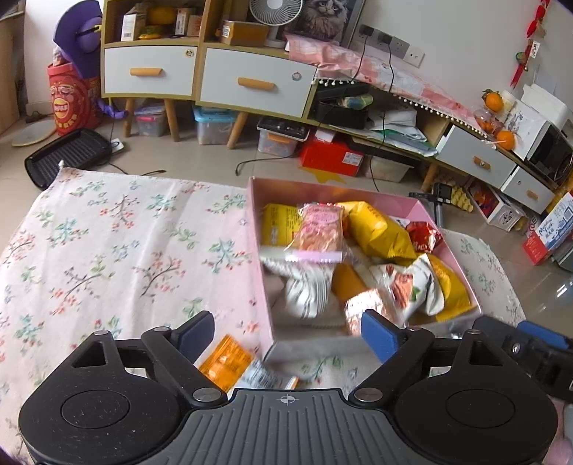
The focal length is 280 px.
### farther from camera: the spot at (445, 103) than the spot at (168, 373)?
Yes.

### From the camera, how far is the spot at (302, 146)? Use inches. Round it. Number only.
41

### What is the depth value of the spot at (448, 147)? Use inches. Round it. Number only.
36

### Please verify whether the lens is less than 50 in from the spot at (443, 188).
Yes.

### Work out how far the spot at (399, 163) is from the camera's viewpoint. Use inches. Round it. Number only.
41

